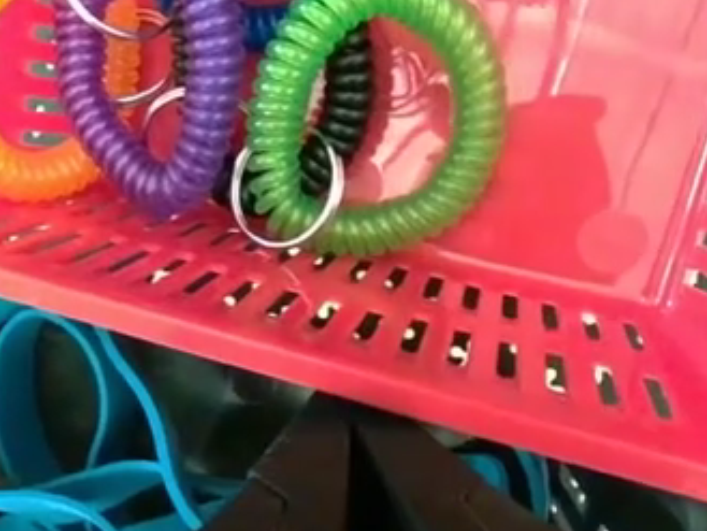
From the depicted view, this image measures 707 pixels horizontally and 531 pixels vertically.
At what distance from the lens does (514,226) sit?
6.03 inches

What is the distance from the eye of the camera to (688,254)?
0.14 meters

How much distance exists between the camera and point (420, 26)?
0.402 feet

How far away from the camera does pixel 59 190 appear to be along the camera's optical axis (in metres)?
0.13

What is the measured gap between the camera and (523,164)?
15.1cm

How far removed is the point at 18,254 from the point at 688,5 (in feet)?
0.43

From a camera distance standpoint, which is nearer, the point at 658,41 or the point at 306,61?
the point at 306,61

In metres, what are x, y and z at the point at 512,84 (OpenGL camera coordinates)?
(0.032, 0.037, -0.150)

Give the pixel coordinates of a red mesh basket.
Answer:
(609,228)

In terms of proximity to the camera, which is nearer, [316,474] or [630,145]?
[316,474]

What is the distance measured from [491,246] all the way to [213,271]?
6.4cm

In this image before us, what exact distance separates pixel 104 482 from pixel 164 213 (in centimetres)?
6.2

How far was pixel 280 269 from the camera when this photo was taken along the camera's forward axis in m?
0.13

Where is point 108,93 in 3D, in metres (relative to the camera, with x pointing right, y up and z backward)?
(-0.048, 0.034, -0.133)

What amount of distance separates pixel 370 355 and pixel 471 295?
0.157ft

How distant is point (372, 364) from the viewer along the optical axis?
98 mm

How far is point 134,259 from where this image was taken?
0.382 feet

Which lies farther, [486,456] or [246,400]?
[246,400]
